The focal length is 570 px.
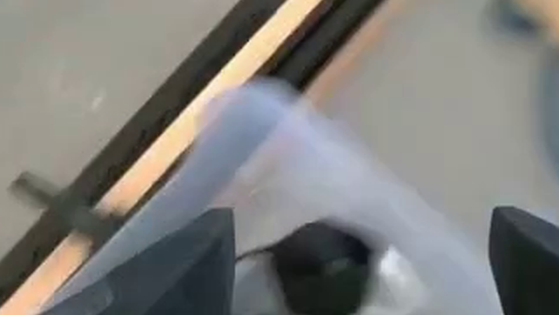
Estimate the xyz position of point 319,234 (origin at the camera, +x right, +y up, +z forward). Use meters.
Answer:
(0.017, -0.032, 0.234)

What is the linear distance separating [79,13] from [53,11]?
2.86 inches

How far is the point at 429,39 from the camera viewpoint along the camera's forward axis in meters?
0.292

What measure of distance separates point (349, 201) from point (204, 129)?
0.083 meters

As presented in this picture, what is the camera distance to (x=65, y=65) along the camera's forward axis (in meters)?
1.376

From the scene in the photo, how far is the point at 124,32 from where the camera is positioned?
54.09 inches

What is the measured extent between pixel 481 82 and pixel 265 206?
4.93 inches

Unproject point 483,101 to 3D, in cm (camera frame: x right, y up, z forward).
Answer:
(10.2, 2.8, 27.5)

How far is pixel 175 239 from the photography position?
0.298 ft

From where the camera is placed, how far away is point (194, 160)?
0.249 metres

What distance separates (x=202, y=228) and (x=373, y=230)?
180mm

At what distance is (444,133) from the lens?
0.274 m

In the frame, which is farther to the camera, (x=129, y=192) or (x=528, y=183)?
(x=129, y=192)

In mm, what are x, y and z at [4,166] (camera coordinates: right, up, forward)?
(-623, -19, 1314)

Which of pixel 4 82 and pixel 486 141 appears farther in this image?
pixel 4 82

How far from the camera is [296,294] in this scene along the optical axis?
23.3 centimetres

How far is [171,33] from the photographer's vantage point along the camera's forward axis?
4.416 ft

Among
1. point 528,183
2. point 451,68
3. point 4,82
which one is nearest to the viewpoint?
point 528,183

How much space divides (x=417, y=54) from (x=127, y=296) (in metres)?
0.248

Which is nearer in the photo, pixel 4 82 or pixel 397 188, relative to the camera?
pixel 397 188

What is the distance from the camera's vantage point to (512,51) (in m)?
0.281

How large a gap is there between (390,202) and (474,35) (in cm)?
10.0

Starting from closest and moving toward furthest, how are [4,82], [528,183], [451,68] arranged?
[528,183] → [451,68] → [4,82]
